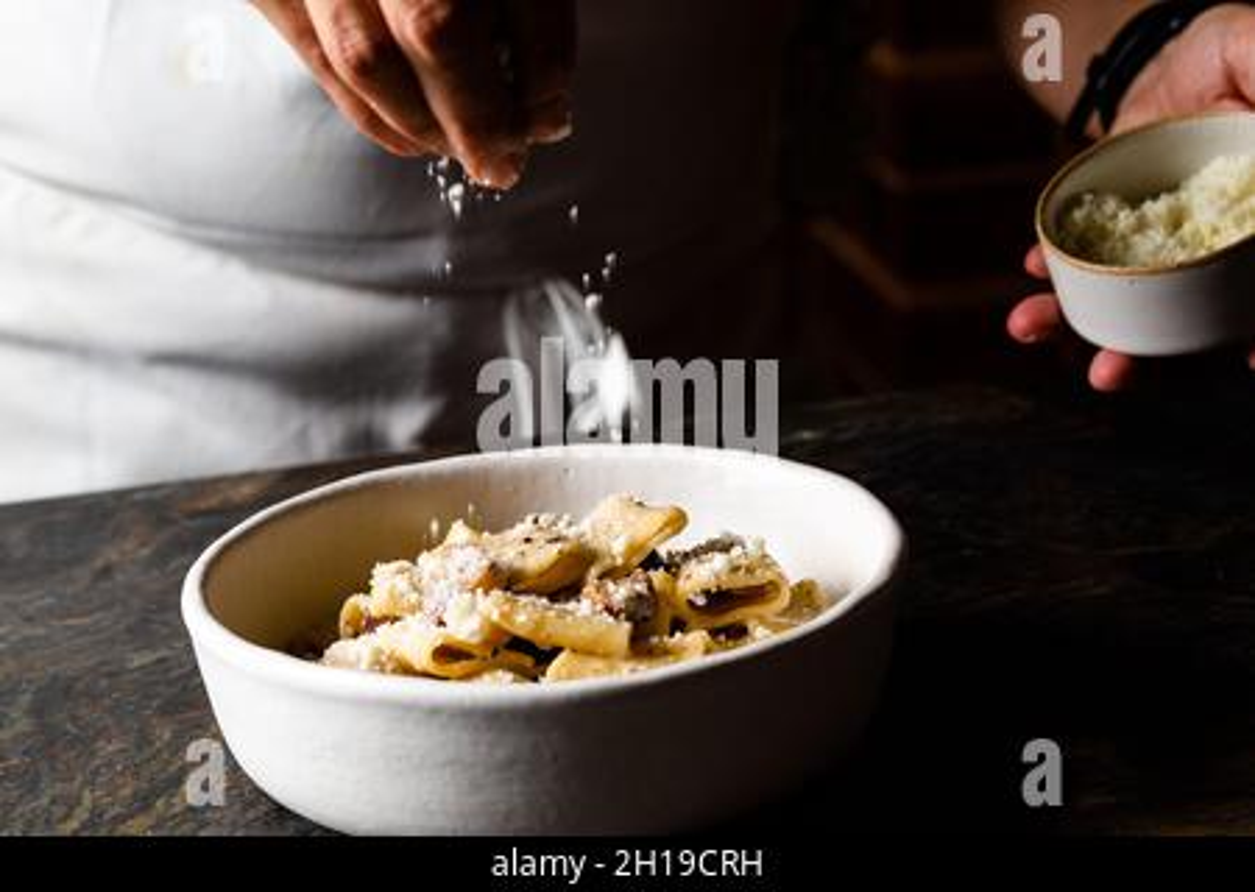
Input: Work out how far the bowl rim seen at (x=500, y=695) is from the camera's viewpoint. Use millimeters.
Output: Maybe 731 mm.
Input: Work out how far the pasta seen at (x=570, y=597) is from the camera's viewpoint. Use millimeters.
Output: Maybe 830 mm.
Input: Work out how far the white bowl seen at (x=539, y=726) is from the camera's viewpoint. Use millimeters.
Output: Maybe 734 mm.
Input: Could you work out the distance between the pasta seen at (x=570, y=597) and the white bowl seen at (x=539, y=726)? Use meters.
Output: 0.101 m or so.
